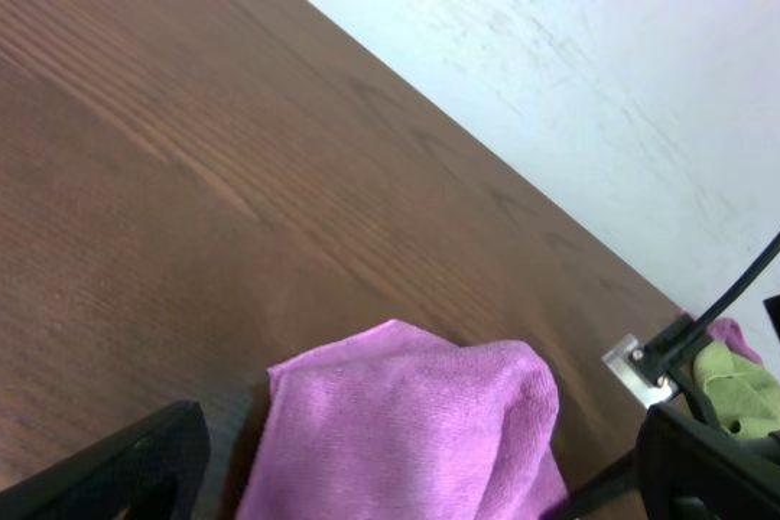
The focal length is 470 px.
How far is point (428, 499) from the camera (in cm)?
20.8
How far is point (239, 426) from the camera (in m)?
0.217
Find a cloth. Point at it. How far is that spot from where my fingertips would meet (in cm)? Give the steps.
Where the fingertips would meet: at (412, 427), depth ≈ 9.5 cm
Cloth: at (412, 418), depth ≈ 21.6 cm
Forward = object depth - fingertip depth = 21.6 - 9.5 = 12.1 cm
Right of the fingertips ≈ -0.1 cm
Down from the fingertips ≈ 3.9 cm
Total distance = √(forward² + right² + down²) = √(12.1² + (-0.1)² + 3.9²) = 12.7 cm
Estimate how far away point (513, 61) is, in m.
0.575
